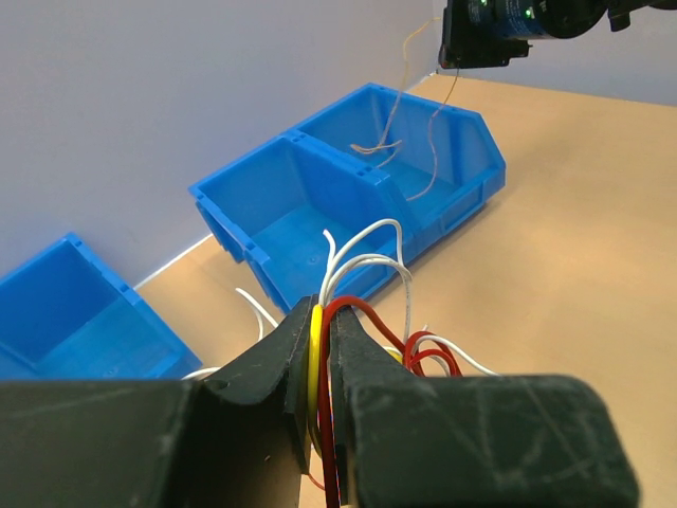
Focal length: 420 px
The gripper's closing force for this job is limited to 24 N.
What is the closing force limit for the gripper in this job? The gripper's closing force is limited to 24 N.
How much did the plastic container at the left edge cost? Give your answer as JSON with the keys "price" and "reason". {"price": null, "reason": "The photo can't show what the container cost."}
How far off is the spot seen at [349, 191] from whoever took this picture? Depth: 47.5 cm.
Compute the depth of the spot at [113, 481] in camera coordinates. Depth: 3.0 cm.
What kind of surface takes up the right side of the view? It is a plain, flat, light tan surface, like a tabletop.
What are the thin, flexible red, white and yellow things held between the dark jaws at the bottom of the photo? Wires or cables
